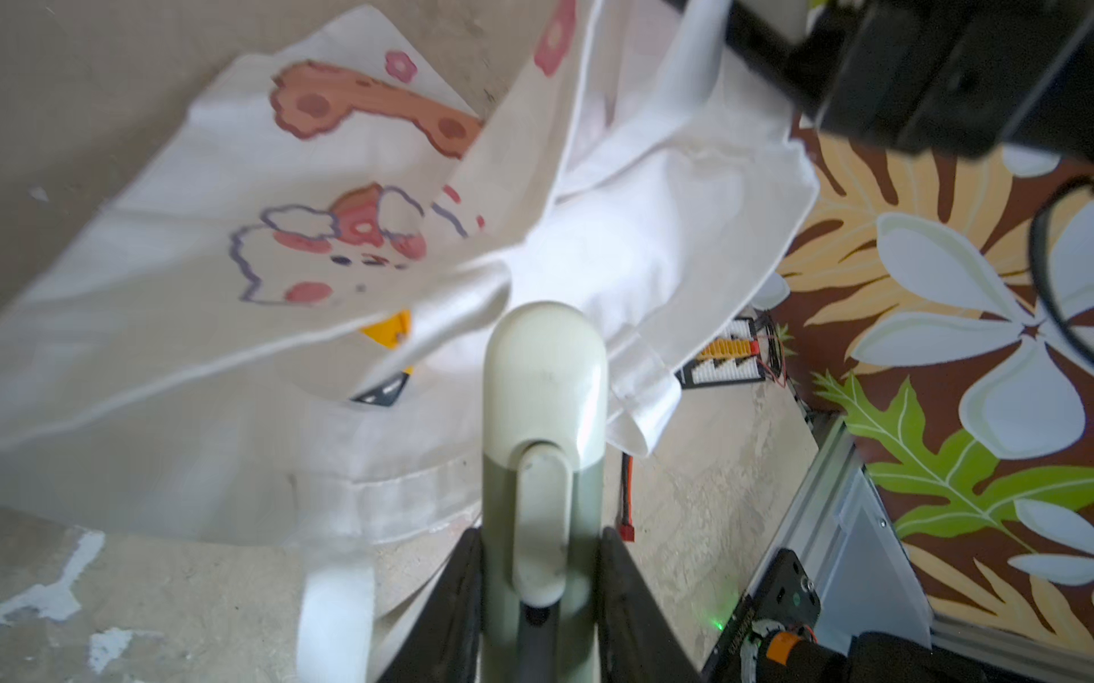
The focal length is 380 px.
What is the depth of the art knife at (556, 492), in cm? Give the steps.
Actual size ~ 2.6 cm
Opposite edges: (482, 492), (602, 493)
Size in the image = sqrt((602 - 482)**2 + (493 - 492)**2) = 120 px
Distance from the camera = focal length * actual size / size in the image = 380 * 2.6 / 120 = 8.2 cm
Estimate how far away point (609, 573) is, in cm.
7.9
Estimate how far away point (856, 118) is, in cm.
7.6
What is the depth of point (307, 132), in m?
0.19
